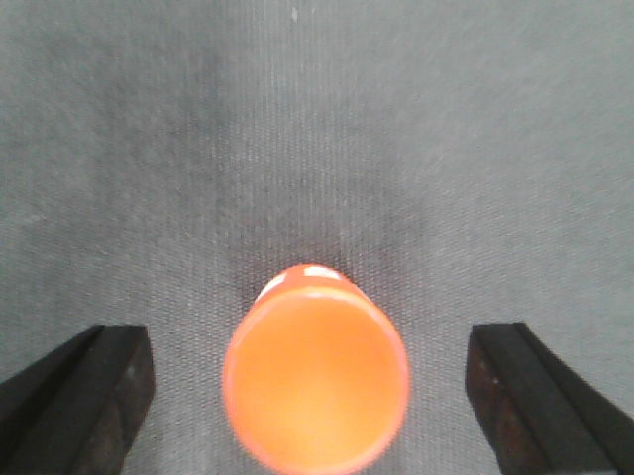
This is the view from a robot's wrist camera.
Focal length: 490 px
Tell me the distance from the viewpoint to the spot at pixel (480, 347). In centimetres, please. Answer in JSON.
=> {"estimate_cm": 10.1}
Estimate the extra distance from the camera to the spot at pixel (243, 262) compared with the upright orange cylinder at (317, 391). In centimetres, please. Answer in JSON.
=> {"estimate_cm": 7.6}
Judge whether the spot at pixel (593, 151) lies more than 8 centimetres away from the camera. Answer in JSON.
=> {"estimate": true}
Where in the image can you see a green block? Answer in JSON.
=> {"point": null}
